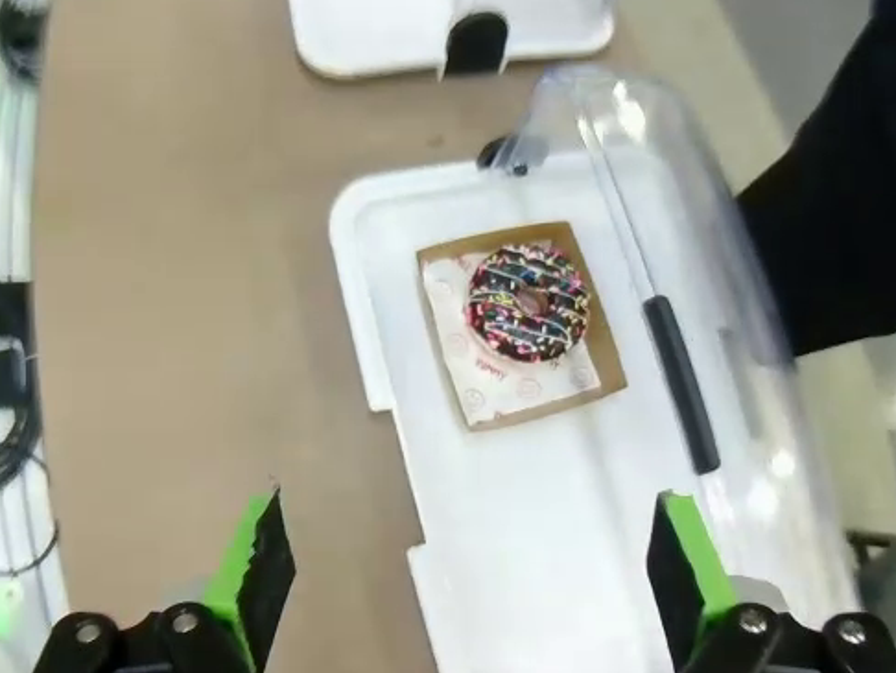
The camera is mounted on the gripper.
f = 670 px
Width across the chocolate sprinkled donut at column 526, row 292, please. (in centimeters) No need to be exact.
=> ~9 centimeters.
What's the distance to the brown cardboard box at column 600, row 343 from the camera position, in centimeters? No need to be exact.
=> ~50 centimeters.
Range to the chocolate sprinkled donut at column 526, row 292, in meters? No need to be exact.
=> ~0.49 meters.
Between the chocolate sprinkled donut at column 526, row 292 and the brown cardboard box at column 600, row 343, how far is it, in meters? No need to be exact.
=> ~0.07 meters.
